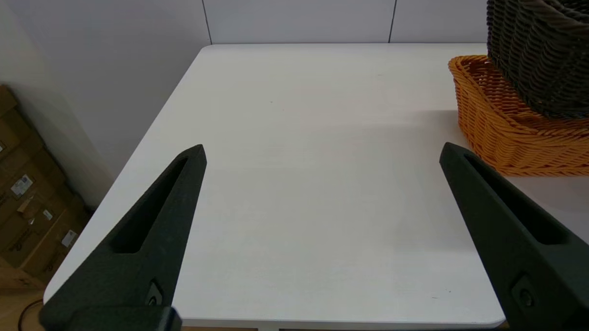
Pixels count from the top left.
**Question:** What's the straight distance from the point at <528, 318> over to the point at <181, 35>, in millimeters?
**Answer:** 740 mm

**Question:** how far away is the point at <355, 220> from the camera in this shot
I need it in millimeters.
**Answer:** 340 mm

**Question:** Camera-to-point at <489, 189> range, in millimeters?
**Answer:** 92 mm

